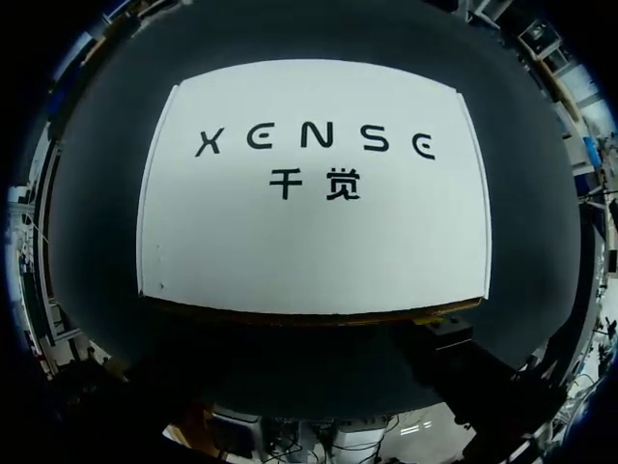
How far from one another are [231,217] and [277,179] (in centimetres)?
2.4

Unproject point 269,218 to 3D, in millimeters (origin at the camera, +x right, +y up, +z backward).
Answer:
(-18, 8, -75)

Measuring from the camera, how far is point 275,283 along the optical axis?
7.5cm

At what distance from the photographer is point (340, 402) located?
11.8 cm

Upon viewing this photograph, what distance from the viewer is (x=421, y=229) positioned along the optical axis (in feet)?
0.260

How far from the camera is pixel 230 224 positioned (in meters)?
0.075

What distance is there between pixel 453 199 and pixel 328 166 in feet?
0.203

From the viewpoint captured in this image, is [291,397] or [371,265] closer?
[371,265]

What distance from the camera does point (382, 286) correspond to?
7.7 cm

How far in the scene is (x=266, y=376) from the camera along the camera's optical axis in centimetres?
11.8

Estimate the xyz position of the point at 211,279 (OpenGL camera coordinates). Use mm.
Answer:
(-43, -17, -74)

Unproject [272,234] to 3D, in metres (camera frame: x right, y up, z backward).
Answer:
(-0.017, 0.002, -0.075)

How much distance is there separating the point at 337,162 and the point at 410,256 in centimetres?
4.9

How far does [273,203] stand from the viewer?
0.249ft

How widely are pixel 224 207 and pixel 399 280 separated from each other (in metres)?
0.077

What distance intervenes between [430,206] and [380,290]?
43 millimetres

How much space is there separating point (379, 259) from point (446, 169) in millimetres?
58

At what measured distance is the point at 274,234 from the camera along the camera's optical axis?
0.075 m

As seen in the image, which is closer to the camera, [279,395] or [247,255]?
[247,255]

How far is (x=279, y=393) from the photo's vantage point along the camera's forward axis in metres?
0.118

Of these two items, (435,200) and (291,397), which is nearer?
(435,200)
